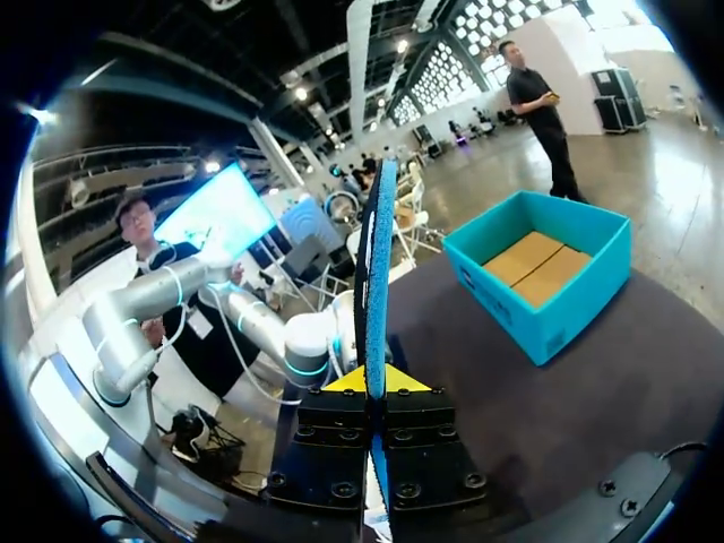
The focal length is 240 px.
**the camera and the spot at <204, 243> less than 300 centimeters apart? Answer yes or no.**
Yes.

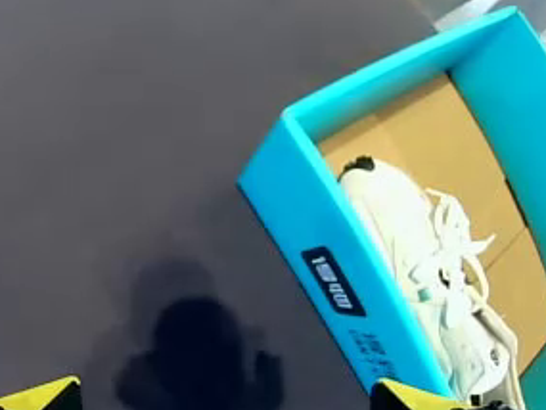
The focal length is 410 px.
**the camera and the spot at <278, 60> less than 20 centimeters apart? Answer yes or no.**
No.

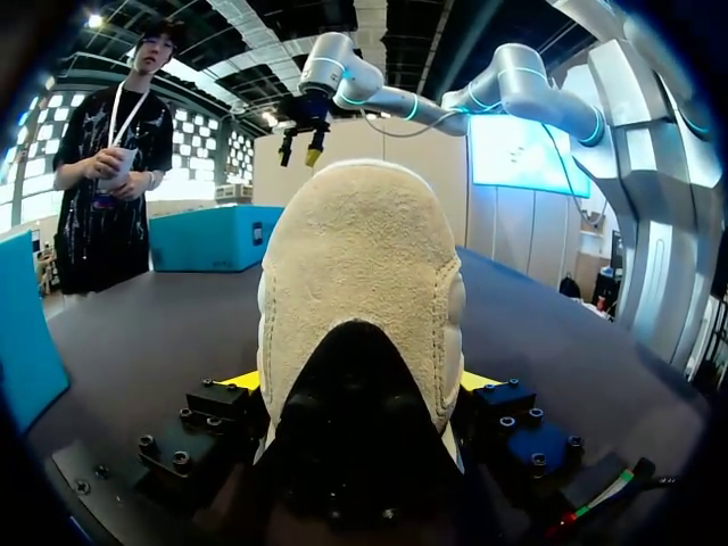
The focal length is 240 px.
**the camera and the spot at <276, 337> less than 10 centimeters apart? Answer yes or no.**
Yes.

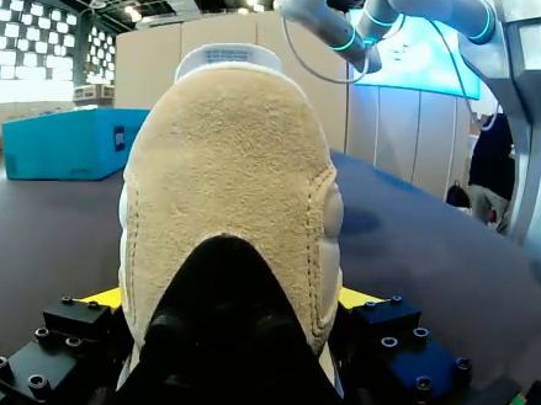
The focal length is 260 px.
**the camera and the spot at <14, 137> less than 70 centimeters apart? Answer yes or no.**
Yes.

